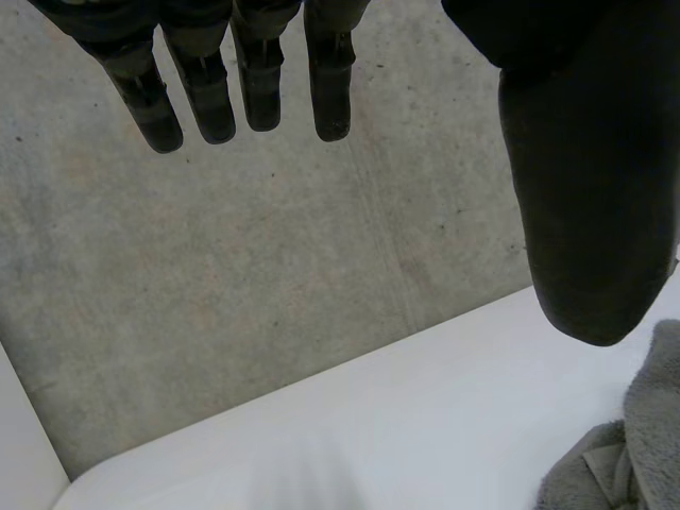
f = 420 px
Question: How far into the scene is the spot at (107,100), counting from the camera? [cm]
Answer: Approximately 57.7 cm

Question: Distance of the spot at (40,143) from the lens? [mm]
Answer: Approximately 566 mm

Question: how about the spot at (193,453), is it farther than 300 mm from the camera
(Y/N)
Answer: Y

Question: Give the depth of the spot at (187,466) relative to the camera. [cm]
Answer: Approximately 53.4 cm

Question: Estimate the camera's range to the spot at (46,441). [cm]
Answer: Approximately 58.7 cm

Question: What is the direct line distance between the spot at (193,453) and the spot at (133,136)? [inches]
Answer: Approximately 17.6 in

